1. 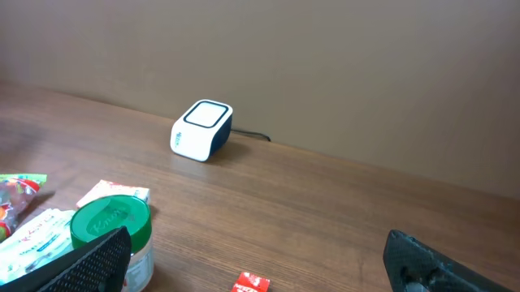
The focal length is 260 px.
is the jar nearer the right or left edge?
left

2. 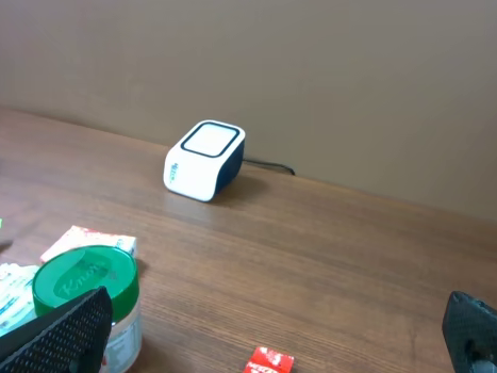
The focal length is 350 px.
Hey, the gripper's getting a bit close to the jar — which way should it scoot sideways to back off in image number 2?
right

